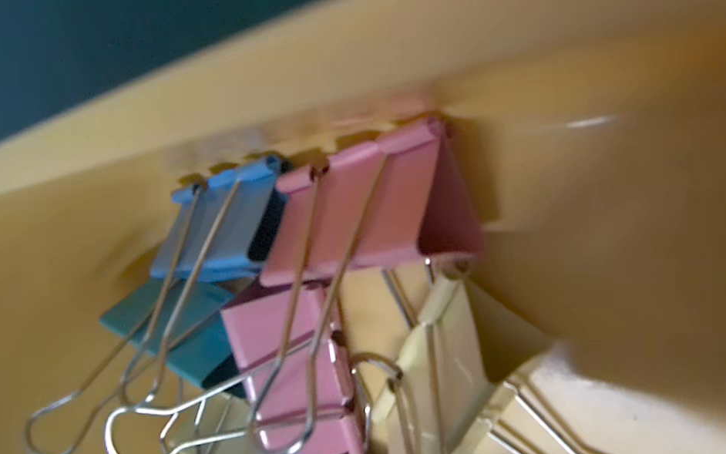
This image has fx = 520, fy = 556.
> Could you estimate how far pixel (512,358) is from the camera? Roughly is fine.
It's 11 centimeters away.
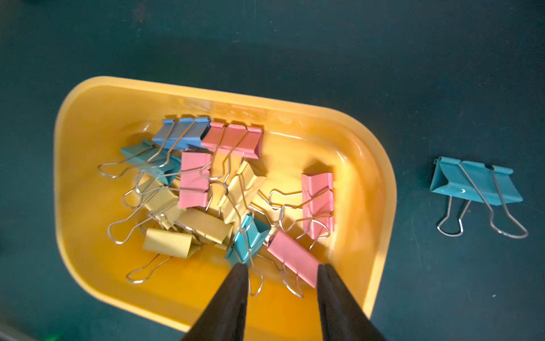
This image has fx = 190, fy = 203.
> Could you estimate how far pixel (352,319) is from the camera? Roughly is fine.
It's 6 centimeters away.
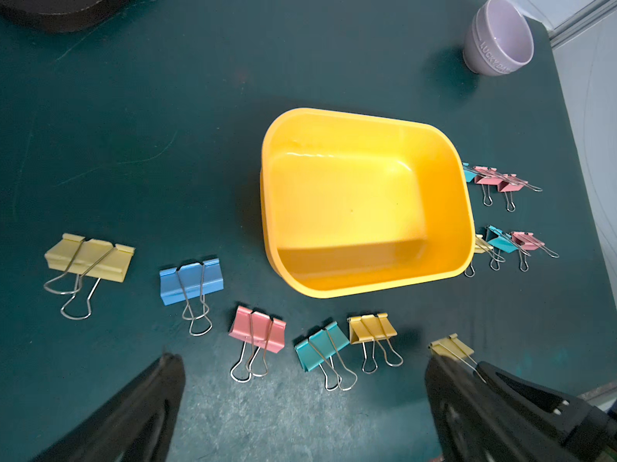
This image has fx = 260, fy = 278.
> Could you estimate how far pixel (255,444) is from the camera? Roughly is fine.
It's 24 centimeters away.
